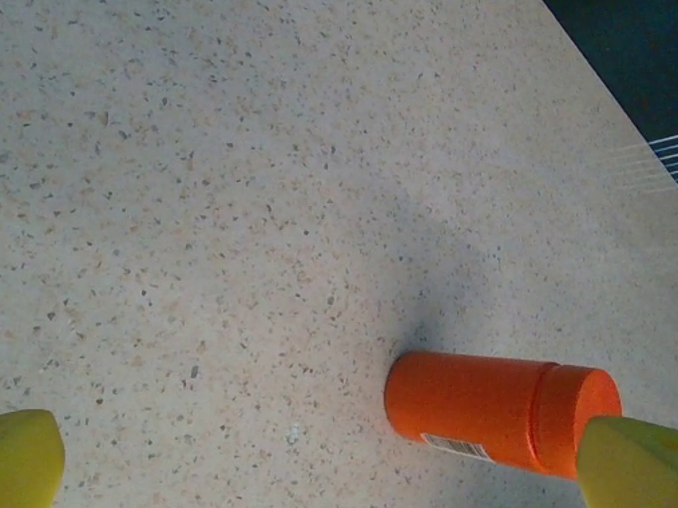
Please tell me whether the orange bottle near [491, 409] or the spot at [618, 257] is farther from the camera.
spot at [618, 257]
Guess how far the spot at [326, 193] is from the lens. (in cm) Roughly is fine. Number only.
29
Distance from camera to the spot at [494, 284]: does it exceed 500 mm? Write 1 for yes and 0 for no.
0
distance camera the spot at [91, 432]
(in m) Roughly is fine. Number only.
0.19
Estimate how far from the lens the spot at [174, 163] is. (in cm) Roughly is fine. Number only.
23
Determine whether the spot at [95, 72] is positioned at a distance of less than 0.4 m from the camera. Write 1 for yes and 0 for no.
1
